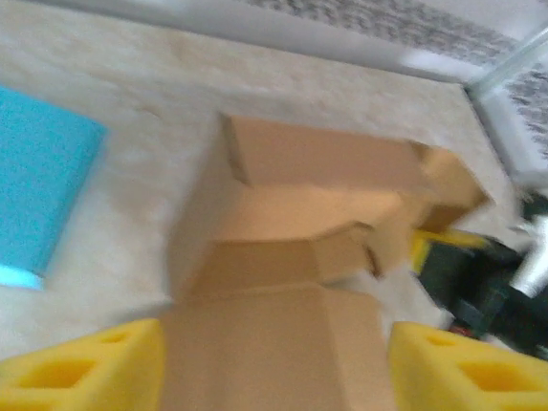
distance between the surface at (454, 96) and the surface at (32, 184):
0.678 m.
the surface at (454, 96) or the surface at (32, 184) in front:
The surface at (32, 184).
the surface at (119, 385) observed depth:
0.070 m.
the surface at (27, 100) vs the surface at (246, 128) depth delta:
0.073 m.
